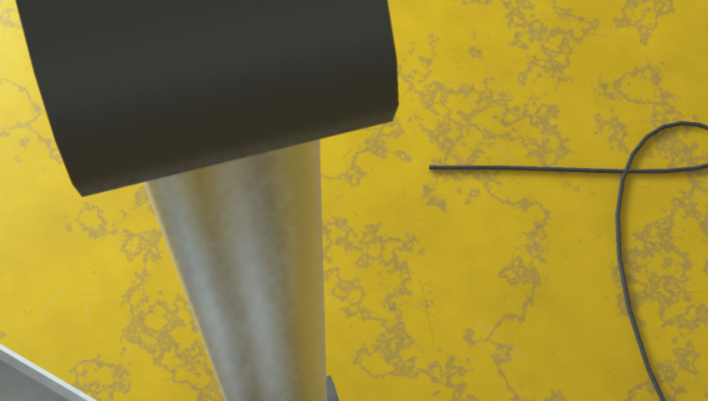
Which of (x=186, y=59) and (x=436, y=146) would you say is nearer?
(x=186, y=59)

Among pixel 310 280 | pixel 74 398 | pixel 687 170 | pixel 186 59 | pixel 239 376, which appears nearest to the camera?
pixel 186 59

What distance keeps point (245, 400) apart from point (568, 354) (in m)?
0.435

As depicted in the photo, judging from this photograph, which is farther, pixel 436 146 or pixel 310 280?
pixel 436 146

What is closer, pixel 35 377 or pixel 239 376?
pixel 239 376

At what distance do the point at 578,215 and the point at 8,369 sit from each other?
1.422ft

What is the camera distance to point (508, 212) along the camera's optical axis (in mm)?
974

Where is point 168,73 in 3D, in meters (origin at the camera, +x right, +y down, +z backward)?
(-0.037, -0.025, -0.254)

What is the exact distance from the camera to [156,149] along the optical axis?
0.265m

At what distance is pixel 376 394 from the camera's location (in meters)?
0.917

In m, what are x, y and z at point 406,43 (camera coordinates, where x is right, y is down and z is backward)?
(0.042, -0.125, -1.032)

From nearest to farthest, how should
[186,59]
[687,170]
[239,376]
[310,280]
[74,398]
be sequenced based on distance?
[186,59] → [310,280] → [239,376] → [74,398] → [687,170]

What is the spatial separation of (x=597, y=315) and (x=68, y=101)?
0.735 meters

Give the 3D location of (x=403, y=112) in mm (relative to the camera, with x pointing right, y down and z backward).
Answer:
(39, -69, -1008)

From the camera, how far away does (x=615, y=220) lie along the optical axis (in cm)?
96.9

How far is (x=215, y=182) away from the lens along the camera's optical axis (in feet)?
1.014

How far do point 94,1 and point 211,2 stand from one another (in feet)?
0.074

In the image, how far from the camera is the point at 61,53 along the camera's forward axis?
248 millimetres

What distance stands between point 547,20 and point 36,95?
1.351 feet

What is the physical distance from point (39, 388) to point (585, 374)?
0.390 meters

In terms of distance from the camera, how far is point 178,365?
36.44 inches

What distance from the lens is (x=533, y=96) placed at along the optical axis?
3.325 ft

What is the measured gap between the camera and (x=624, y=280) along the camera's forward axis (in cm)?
94.8
